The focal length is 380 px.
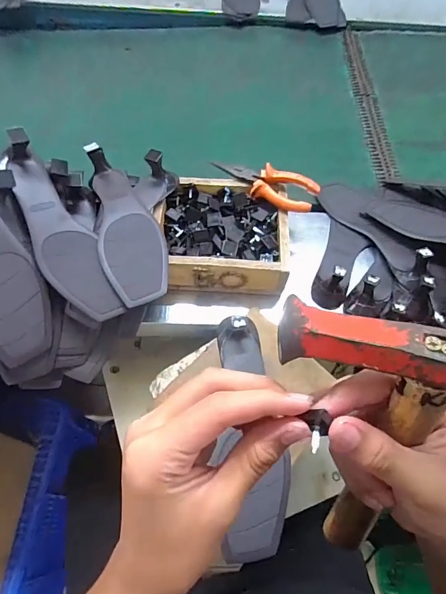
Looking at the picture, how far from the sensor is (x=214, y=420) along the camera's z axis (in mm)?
180

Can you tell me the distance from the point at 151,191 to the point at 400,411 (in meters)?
0.42

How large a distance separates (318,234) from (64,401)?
702 millimetres

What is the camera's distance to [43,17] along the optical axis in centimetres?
88.1

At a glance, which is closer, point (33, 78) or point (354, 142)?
point (354, 142)

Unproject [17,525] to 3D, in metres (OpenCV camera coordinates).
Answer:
(-0.428, 0.477, 0.792)

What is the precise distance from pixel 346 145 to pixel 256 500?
62.5cm

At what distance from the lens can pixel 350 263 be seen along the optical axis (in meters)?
0.54

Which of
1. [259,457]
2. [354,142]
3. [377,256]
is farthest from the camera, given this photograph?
[354,142]

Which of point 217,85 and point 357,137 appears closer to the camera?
point 357,137

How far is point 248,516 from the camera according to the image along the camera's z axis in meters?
0.36

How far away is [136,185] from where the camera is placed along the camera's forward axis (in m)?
0.52

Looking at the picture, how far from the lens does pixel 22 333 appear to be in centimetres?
42.7

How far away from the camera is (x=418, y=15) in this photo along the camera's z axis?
926 millimetres

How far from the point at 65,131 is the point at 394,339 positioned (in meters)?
0.81

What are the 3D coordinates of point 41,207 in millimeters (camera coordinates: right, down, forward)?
(-211, -105, 441)

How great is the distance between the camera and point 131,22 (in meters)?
0.88

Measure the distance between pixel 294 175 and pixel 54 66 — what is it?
68.4cm

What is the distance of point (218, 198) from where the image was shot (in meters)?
0.54

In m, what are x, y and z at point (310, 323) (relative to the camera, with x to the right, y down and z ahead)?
(0.044, 0.013, 0.189)

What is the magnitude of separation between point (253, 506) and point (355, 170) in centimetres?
56.7

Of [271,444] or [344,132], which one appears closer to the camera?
[271,444]

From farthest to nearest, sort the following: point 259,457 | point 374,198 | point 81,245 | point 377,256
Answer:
point 374,198
point 377,256
point 81,245
point 259,457
